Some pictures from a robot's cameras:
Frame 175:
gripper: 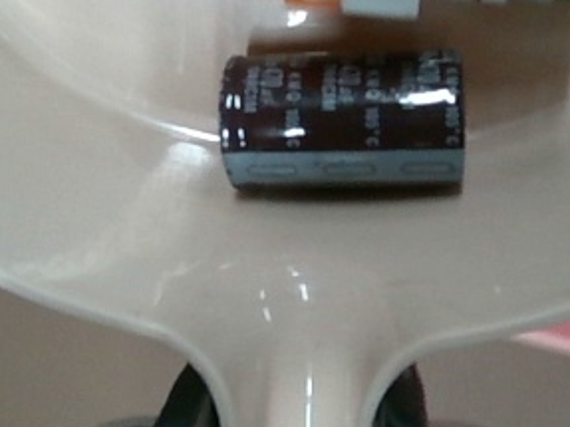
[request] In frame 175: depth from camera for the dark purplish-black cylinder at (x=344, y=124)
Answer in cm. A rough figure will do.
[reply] 17 cm
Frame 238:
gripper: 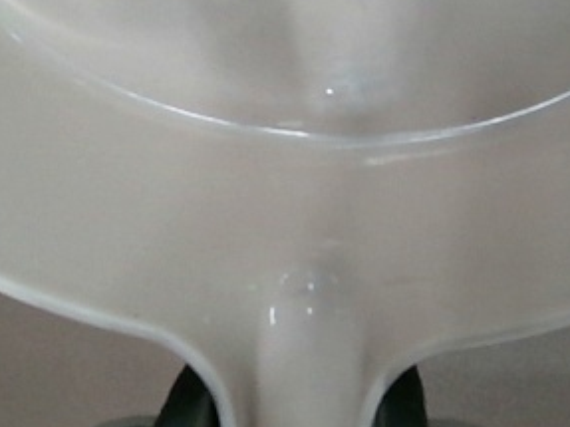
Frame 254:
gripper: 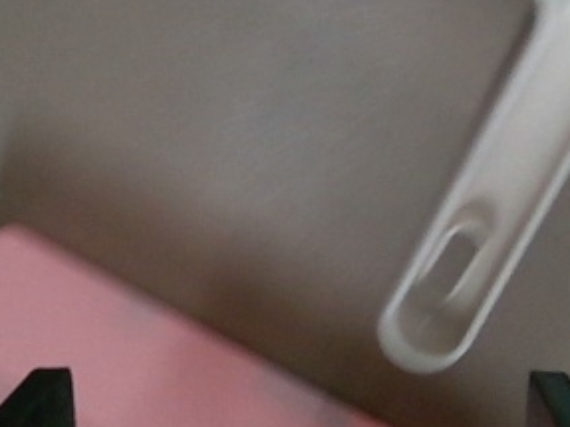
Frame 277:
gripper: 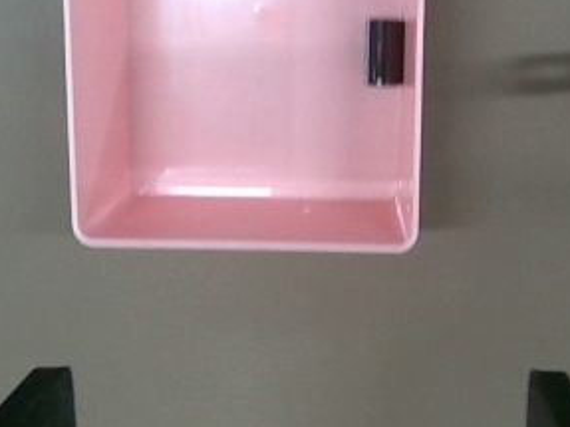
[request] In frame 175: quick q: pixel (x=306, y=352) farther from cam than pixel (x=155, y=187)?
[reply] no
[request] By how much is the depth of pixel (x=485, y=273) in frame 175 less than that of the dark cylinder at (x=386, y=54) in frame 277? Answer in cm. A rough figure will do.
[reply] 42 cm
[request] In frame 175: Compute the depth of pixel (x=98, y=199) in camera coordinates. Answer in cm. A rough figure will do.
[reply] 17 cm
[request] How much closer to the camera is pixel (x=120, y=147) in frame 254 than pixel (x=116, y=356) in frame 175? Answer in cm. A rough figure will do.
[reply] 10 cm
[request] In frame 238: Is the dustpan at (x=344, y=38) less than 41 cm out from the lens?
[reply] yes
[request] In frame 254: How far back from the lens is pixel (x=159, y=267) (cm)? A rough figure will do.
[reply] 39 cm
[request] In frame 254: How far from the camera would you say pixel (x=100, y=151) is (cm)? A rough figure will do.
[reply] 36 cm
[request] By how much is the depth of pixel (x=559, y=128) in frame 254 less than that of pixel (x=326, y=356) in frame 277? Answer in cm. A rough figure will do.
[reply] 40 cm
